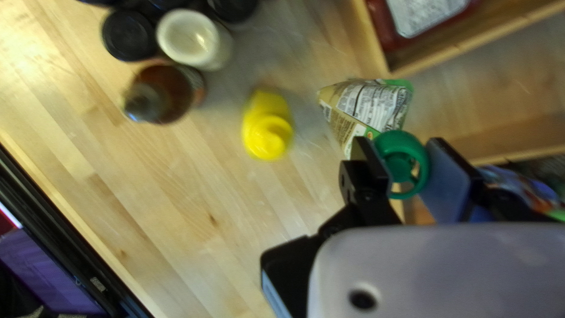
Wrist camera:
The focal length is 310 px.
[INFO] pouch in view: true
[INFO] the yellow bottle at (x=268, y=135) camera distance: 24.8 cm
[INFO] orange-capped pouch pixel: orange-capped pouch not visible
